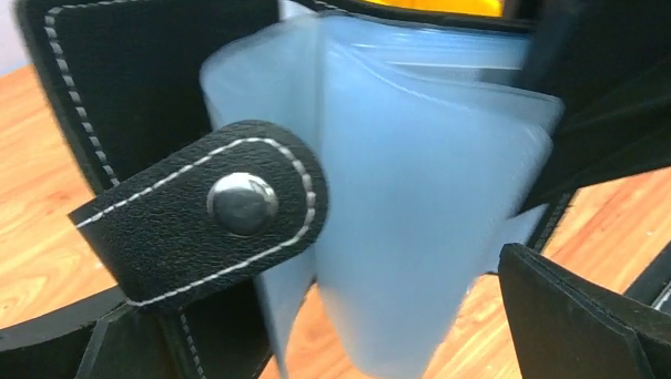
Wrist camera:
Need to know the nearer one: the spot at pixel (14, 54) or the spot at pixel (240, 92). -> spot at pixel (240, 92)
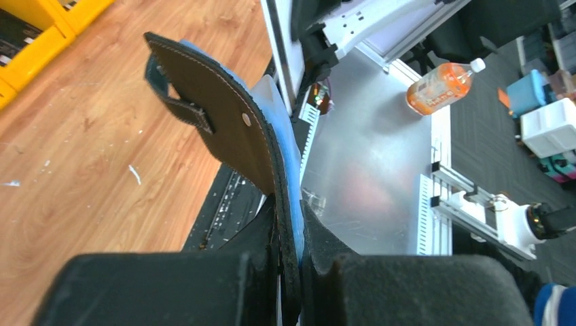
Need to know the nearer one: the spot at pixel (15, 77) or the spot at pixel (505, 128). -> spot at pixel (15, 77)
